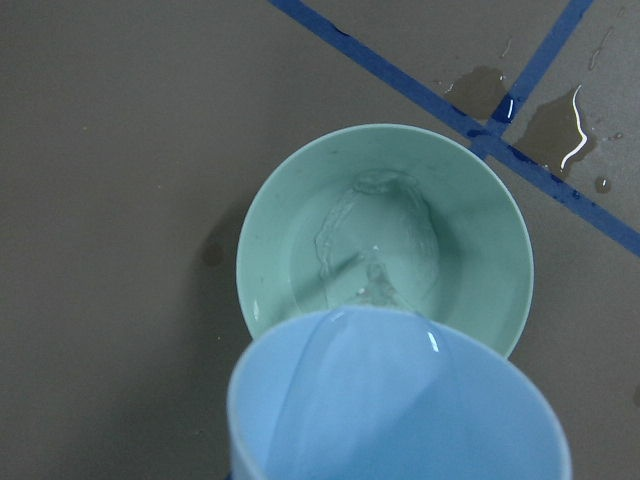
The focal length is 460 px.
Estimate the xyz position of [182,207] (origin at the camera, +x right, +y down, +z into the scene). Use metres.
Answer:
(-0.072, -0.016, 0.240)

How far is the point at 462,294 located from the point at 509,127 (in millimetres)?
89

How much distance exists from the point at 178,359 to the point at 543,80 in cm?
23.4

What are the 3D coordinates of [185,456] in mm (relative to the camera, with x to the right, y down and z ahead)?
(-68, 110, 232)

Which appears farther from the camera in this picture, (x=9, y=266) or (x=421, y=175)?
(x=9, y=266)

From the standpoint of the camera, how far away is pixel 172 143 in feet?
0.796

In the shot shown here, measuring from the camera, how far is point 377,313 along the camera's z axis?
15.7 centimetres

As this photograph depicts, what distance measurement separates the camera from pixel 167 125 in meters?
0.243

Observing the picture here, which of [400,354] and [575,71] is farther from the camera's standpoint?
[575,71]

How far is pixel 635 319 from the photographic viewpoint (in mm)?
225

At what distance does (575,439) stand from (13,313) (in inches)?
11.46

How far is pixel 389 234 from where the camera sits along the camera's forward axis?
22.9 cm

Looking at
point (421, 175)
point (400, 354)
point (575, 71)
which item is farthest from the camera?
point (575, 71)

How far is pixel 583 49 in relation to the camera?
23.5 centimetres

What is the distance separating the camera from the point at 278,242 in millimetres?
219

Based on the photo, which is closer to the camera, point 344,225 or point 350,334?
point 350,334

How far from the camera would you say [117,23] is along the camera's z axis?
249mm

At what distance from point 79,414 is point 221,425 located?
0.074 metres

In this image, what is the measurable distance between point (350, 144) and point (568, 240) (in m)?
0.122

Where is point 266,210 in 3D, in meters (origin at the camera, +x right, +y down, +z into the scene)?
(-0.023, -0.012, 0.198)

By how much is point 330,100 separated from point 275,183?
0.236 ft

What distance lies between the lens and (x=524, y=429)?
0.142 meters

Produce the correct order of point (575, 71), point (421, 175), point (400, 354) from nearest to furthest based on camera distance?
point (400, 354) < point (421, 175) < point (575, 71)
